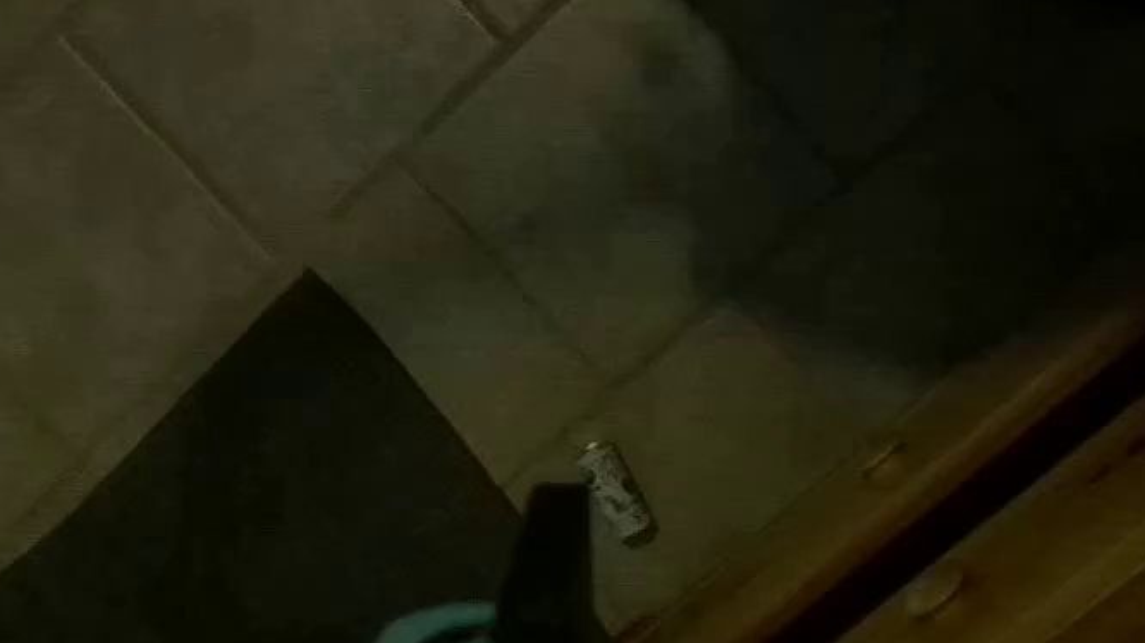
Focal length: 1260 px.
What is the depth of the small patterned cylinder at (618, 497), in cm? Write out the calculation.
Physical size: about 11.5 cm
Edges: (590, 440), (642, 545)
Apparent size = sqrt((642 - 590)^2 + (545 - 440)^2) = 117 px
Depth = focal length * physical size / apparent size = 1260 * 11.5 / 117 = 123.8 cm
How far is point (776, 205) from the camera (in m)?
1.176
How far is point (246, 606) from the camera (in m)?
1.289
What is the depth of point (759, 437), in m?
1.216
